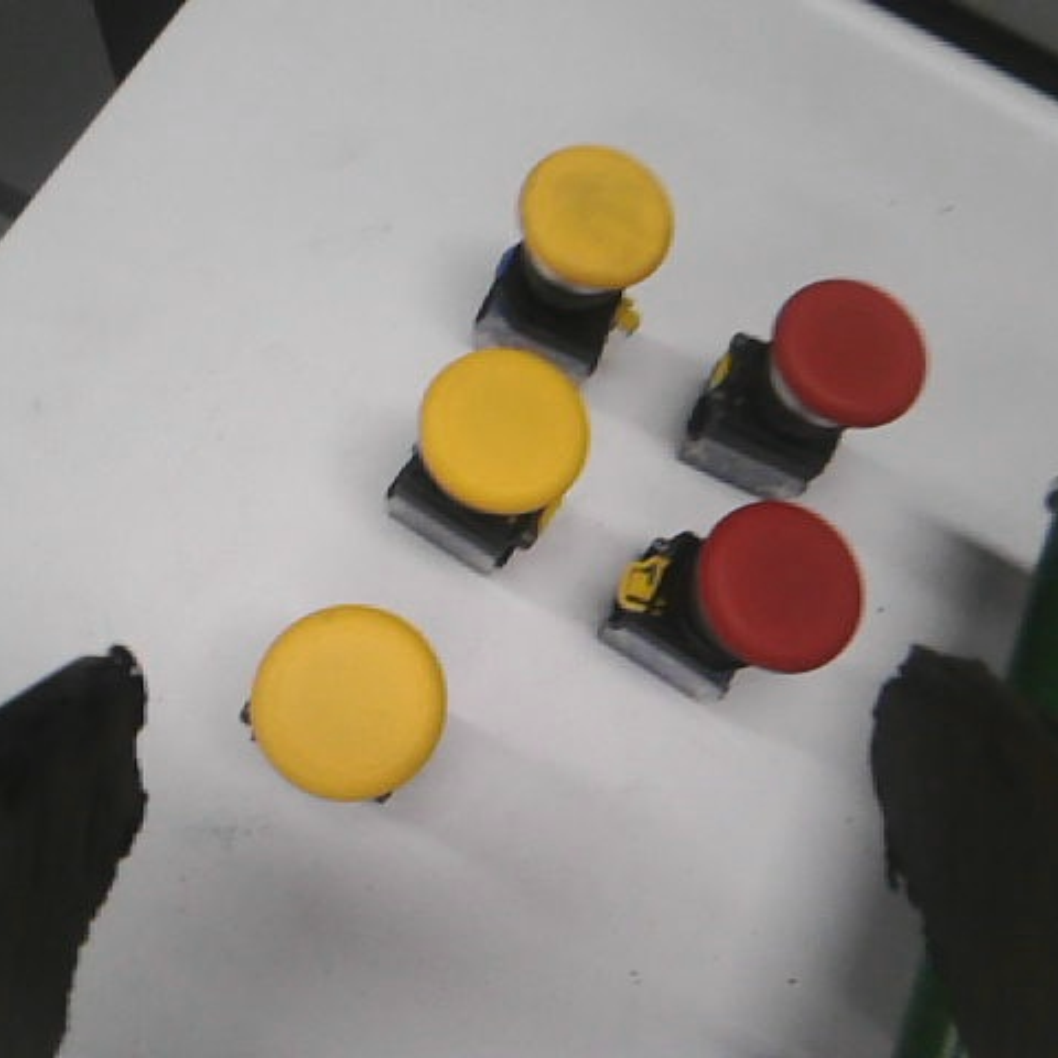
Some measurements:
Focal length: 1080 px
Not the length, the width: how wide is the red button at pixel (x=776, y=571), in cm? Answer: Around 3.7 cm
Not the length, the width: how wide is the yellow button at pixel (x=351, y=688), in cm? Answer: Around 3.7 cm
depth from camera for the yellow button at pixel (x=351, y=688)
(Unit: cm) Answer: Around 21.3 cm
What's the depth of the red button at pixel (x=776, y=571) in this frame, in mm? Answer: Around 236 mm
